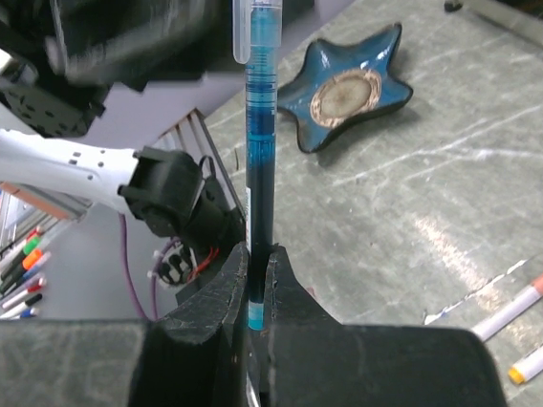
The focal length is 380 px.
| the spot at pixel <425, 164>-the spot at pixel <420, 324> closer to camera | the spot at pixel <420, 324> |
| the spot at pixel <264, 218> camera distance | 12.8 centimeters |
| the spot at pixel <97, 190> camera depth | 40.8 centimeters |
